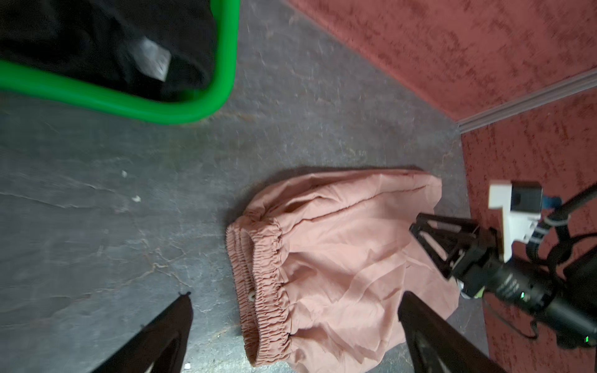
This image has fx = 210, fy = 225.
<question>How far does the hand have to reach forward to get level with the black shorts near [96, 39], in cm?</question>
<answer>14.8</answer>
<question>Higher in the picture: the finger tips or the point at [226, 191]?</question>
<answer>the point at [226, 191]</answer>
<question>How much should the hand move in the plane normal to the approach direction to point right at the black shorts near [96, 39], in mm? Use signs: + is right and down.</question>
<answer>[-164, -111]</answer>
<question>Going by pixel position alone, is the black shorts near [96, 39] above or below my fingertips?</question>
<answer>above</answer>
